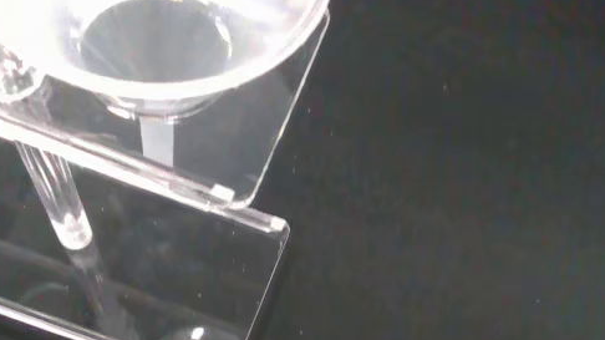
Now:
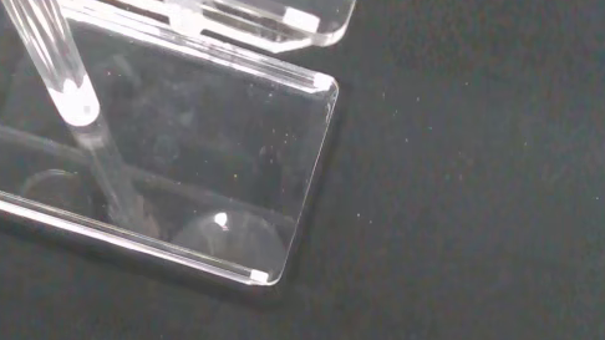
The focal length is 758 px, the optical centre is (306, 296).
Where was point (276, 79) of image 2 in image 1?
[240, 219]
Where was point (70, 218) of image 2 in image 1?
[60, 324]
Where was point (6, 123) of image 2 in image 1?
[13, 244]
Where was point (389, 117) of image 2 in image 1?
[330, 254]
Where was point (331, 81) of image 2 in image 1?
[284, 224]
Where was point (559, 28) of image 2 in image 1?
[473, 191]
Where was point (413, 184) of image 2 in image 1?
[348, 310]
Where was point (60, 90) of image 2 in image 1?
[60, 221]
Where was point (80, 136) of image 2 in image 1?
[74, 257]
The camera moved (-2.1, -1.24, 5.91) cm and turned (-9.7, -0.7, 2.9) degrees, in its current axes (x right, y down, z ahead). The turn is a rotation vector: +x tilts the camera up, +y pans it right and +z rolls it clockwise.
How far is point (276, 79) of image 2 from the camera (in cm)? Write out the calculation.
Match in image 1: (240, 219)
Lens distortion: small
With the camera's turn undone = (240, 219) rotated by (9.7, 0.7, -2.9) degrees = (240, 89)
Disparity in x = 240 - 276 = -36 px
Pixels from centre = 240 - 306 = -66 px
Depth = (focal length × move right - pixels from centre × move ahead) / disparity = (758 × (-2.1) - (-66) × 5.91) / (-36) = (-1591.8 - (-390.06)) / (-36) = -1201.74 / (-36) = 33.4 cm
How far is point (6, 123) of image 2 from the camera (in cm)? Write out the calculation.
Match in image 1: (13, 244)
Lens distortion: small
With the camera's turn undone = (13, 244) rotated by (9.7, 0.7, -2.9) degrees = (11, 128)
Disparity in x = 11 - 6 = 5 px, too small to triangulate
Estimated depth ≈ 31.3 cm
